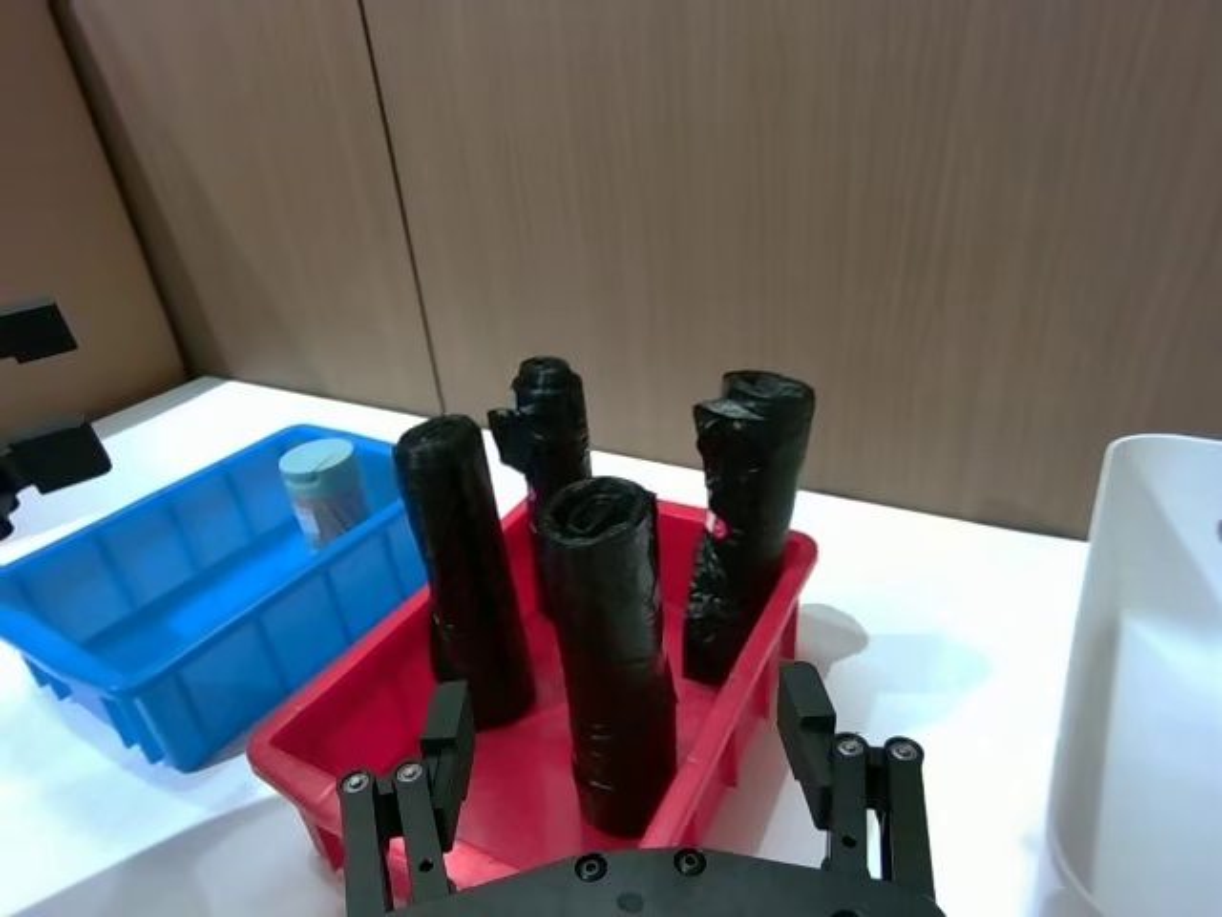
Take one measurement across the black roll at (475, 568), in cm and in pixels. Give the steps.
Physical size: about 3.7 cm
Opposite edges: (428, 578), (506, 563)
Size in pixels = sqrt((506 - 428)^2 + (578 - 563)^2) = 79 px
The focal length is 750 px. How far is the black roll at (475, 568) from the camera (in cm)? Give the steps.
Depth = focal length * physical size / size in pixels = 750 * 3.7 / 79 = 35.1 cm
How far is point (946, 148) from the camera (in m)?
0.437
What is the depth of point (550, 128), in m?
0.557
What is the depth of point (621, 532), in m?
0.259
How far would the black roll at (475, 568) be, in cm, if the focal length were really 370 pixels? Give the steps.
Depth = focal length * physical size / size in pixels = 370 * 3.7 / 79 = 17.3 cm
